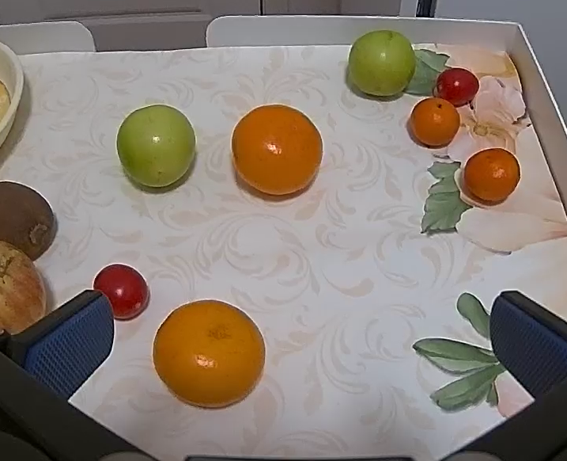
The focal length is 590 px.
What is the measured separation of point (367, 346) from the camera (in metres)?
0.34

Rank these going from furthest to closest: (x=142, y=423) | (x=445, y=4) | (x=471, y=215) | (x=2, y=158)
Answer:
(x=445, y=4) → (x=2, y=158) → (x=471, y=215) → (x=142, y=423)

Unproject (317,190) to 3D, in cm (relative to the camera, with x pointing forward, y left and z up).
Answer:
(40.6, -2.3, 2.8)

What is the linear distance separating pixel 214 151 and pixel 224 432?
209 millimetres

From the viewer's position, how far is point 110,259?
375 mm

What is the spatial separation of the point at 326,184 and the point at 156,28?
1.25 meters

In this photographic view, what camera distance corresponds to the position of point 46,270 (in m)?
0.37

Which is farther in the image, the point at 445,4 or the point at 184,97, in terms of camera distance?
the point at 445,4

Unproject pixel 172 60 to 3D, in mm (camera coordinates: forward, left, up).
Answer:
(490, 97, 145)

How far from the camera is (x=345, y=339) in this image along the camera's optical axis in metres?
0.34

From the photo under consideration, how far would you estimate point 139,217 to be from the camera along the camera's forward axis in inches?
15.55

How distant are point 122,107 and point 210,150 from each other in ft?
0.30

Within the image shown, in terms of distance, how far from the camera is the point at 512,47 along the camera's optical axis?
473 mm

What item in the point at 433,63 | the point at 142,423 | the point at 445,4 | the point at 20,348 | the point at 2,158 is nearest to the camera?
the point at 20,348

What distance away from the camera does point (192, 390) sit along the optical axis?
29.6 cm

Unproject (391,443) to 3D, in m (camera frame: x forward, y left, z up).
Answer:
(0.302, -0.057, -0.117)

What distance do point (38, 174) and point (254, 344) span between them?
0.23 meters

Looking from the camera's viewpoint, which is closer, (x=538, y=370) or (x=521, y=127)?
(x=538, y=370)

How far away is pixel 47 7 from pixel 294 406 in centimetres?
145.2

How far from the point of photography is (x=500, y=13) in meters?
0.54

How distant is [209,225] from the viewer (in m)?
0.39

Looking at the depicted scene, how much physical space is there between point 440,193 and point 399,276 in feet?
0.25

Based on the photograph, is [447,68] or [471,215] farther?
[447,68]
